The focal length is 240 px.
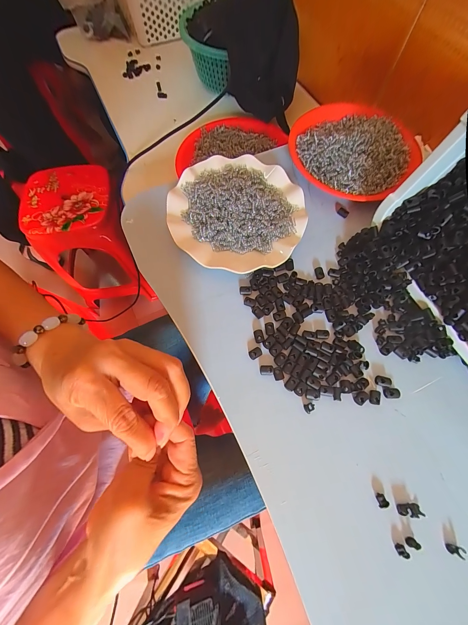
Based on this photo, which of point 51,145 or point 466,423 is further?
point 51,145

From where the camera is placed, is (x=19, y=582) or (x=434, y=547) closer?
(x=19, y=582)

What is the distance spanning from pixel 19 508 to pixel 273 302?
0.935 feet

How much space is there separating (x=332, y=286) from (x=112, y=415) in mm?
278

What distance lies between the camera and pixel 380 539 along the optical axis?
23.1cm

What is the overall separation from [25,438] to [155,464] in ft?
0.351

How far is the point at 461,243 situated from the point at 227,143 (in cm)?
40.0

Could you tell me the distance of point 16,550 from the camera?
0.549ft

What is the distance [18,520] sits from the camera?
0.171 meters

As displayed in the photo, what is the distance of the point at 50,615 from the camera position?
17.9cm

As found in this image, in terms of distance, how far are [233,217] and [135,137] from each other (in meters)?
0.590

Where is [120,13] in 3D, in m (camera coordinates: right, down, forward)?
(-0.273, -0.717, 0.582)

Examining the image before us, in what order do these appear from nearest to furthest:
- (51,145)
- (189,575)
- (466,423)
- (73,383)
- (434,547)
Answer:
(73,383) → (434,547) → (466,423) → (189,575) → (51,145)

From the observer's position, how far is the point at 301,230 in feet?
1.044

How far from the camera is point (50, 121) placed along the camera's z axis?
0.823 meters

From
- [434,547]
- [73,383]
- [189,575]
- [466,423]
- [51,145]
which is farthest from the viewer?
[51,145]

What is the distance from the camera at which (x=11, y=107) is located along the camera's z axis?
810 millimetres

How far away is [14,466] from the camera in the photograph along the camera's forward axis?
0.562 feet

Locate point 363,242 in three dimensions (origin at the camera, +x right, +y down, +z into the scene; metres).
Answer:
(0.167, -0.090, 0.312)

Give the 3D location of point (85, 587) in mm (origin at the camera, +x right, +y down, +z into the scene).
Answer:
(-105, 194, 171)

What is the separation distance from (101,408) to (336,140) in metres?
0.440

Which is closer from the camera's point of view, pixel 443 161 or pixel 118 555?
pixel 118 555

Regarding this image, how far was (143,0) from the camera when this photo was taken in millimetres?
462
